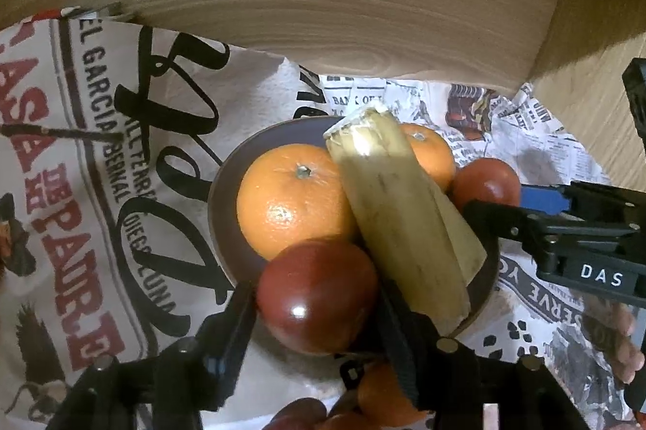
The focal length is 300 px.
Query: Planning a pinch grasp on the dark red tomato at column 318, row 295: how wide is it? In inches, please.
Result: I'd estimate 1.6 inches.
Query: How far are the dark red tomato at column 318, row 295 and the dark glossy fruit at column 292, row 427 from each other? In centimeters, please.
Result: I'd say 6.7 centimeters.
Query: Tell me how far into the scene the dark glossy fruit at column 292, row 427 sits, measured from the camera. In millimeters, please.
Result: That's 103 millimeters.
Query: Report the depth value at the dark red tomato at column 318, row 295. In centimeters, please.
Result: It's roughly 9.6 centimeters from the lens.
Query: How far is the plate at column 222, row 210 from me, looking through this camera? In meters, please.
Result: About 0.166 meters from the camera.
